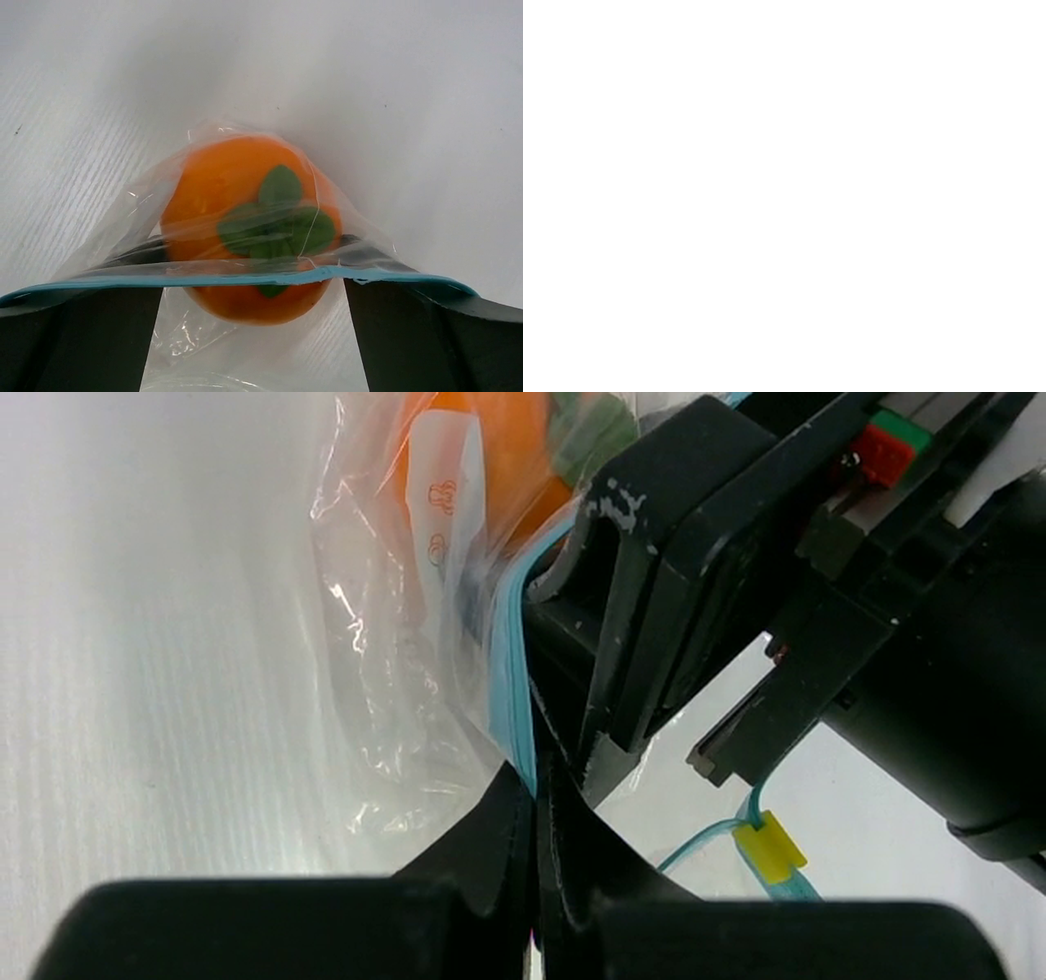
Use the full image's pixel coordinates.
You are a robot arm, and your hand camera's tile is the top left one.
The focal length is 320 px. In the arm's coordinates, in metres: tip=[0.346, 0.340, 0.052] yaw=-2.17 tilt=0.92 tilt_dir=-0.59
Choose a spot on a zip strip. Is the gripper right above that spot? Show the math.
Zip strip: at (245, 277)
Where the gripper would land: (253, 241)
Gap right in the image ≈ -0.002 m
Gap up in the image ≈ -0.008 m
Image right, in the arm's axes = (cos(yaw), sin(yaw)) = (cos(-2.17), sin(-2.17)) = (-0.564, -0.826)
Image up, in the arm's axes = (-sin(yaw), cos(yaw)) = (0.826, -0.564)
Move = gap right × image right + gap up × image up = -0.002 × (-0.564, -0.826) + (-0.008) × (0.826, -0.564) = (-0.005, 0.006) m
Goal = tip + move = (0.346, 0.340) + (-0.005, 0.006) = (0.341, 0.346) m
Length of the move = √((-0.005)² + 0.006²) = 0.008 m
Lined up (within 0.02 m)? 0.008 < 0.02, so yes
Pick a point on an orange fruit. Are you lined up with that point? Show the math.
Orange fruit: at (221, 188)
Where the gripper would land: (253, 241)
Gap right in the image ≈ -0.012 m
Gap up in the image ≈ 0.023 m
Image right, in the arm's axes = (cos(yaw), sin(yaw)) = (cos(-2.17), sin(-2.17)) = (-0.564, -0.826)
Image up, in the arm's axes = (-sin(yaw), cos(yaw)) = (0.826, -0.564)
Move = gap right × image right + gap up × image up = -0.012 × (-0.564, -0.826) + 0.023 × (0.826, -0.564) = (0.026, -0.003) m
Goal = tip + move = (0.346, 0.340) + (0.026, -0.003) = (0.372, 0.337) m
Length of the move = √(0.026² + (-0.003)²) = 0.026 m
Lined up (within 0.02 m)? 0.026 ≥ 0.02, so no
